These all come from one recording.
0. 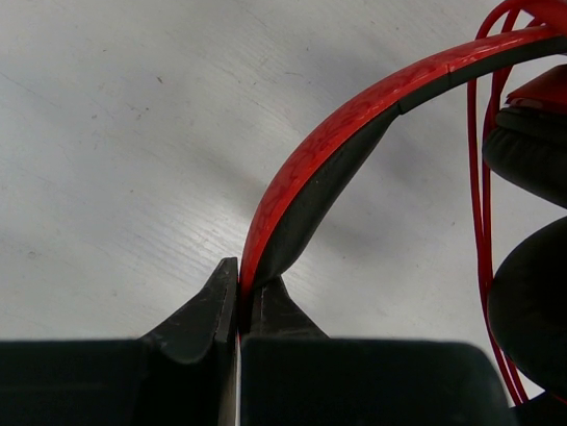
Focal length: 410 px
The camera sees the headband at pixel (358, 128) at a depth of four inches.
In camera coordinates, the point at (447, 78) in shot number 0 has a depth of four inches.
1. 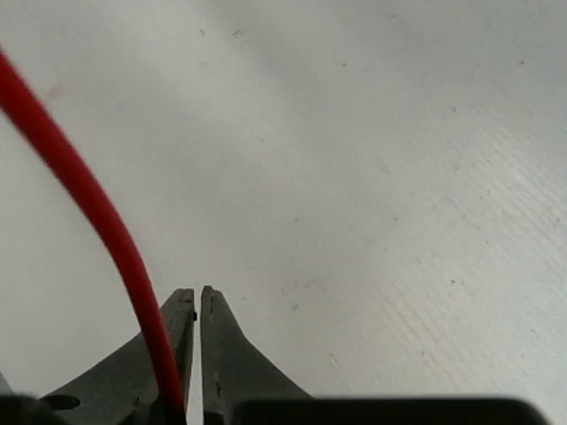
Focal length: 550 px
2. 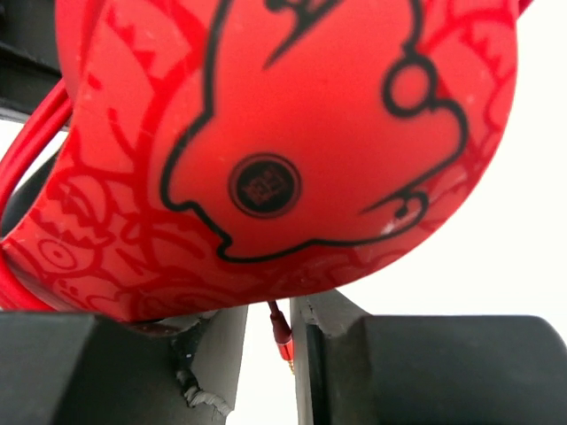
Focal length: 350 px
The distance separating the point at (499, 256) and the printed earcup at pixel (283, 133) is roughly eleven inches.
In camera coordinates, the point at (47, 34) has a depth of six inches.
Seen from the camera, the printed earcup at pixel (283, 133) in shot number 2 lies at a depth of two inches.
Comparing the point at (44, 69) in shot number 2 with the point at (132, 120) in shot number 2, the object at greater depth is the point at (44, 69) in shot number 2.
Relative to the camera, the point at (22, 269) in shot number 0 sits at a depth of ten inches.
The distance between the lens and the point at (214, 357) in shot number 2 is four inches.
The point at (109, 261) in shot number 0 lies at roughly ten inches from the camera.
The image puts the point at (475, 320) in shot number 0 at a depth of thirteen inches.
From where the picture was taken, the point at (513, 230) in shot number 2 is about eleven inches away.
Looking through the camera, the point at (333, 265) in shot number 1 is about ten inches away.
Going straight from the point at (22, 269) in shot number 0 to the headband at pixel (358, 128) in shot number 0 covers nine inches.
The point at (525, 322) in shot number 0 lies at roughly six inches from the camera.
